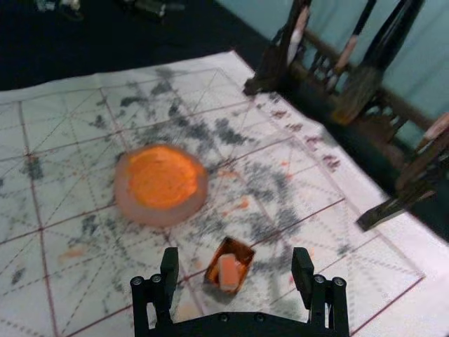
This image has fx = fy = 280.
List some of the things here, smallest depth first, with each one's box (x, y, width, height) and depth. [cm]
- small orange box: [205, 237, 50, 57]; 21.6 cm
- calligraphy brush: [415, 112, 34, 40]; 22.8 cm
- wooden brush rack: [245, 0, 204, 230]; 24.5 cm
- calligraphy brush: [332, 0, 92, 125]; 26.4 cm
- round orange dish: [115, 145, 93, 82]; 27.7 cm
- calligraphy brush: [326, 0, 51, 92]; 30.0 cm
- white grid practice mat: [0, 53, 426, 284]; 30.9 cm
- calligraphy brush: [287, 0, 24, 65]; 34.1 cm

